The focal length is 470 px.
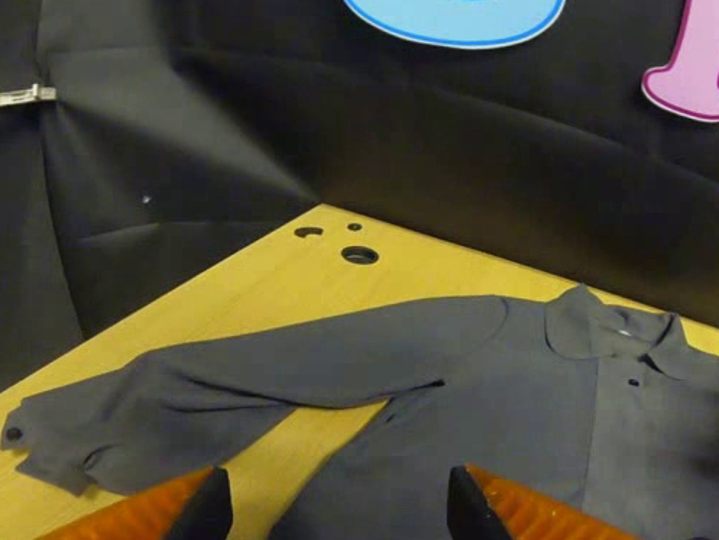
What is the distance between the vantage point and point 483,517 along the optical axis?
0.366 feet

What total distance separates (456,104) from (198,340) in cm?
45.1

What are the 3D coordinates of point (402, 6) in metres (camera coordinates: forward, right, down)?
(0.483, 0.056, -0.367)

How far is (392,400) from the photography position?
40.7 cm

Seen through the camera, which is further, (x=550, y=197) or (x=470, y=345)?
(x=550, y=197)

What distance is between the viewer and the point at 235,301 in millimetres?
545

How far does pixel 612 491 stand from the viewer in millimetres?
303

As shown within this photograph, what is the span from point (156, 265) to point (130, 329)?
1.197ft

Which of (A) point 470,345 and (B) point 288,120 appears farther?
(B) point 288,120

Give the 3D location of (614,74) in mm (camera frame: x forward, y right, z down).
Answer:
(433, 297, -255)

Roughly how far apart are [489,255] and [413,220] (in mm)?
139

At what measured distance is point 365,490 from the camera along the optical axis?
12.15 inches

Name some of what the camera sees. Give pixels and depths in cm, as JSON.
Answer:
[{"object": "dark grey long-sleeved shirt", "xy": [520, 433], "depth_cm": 36.9}, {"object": "yellow wooden table", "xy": [230, 296], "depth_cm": 55.4}]

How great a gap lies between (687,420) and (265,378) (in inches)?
17.54

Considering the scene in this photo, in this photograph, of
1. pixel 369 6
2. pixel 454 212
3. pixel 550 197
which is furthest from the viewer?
pixel 454 212

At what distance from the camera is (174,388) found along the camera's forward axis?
379 millimetres

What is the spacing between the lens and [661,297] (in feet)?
1.899

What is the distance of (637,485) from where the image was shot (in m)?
0.306
